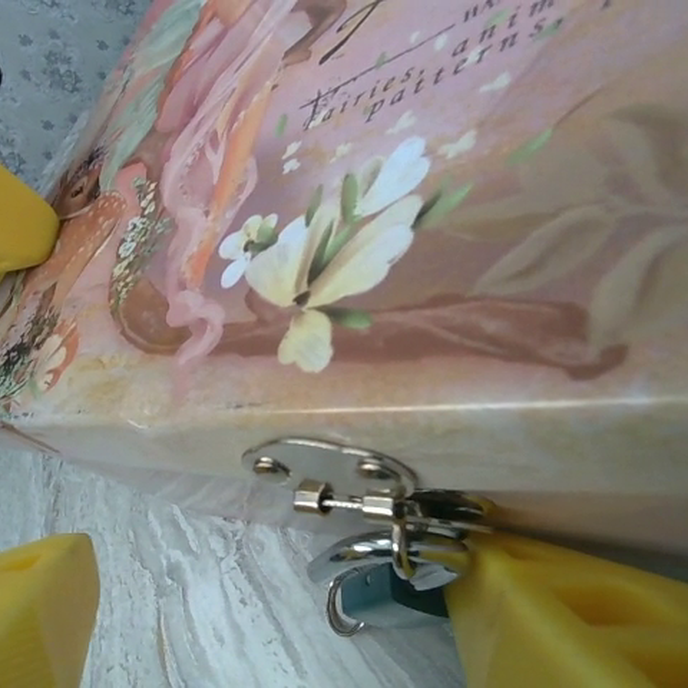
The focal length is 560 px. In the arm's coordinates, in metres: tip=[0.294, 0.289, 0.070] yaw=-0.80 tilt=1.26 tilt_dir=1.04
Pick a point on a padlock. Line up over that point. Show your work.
Padlock: pixel (383, 599)
Spot straight below the gripper: (362, 596)
Gap right in the image ≈ 0.006 m
Gap up in the image ≈ -0.003 m
Image right, in the arm's axes = (cos(yaw), sin(yaw)) = (cos(-0.80), sin(-0.80)) = (0.697, -0.717)
Image up, in the arm's axes = (-sin(yaw), cos(yaw)) = (0.717, 0.697)
Move = gap right × image right + gap up × image up = 0.006 × (0.697, -0.717) + (-0.003) × (0.717, 0.697) = (0.002, -0.006) m
Target = tip + move = (0.294, 0.289) + (0.002, -0.006) = (0.296, 0.283) m
Length of the move = √(0.002² + (-0.006)²) = 0.006 m
Lined up before the move (within 0.02 m)? 0.006 < 0.02, so yes
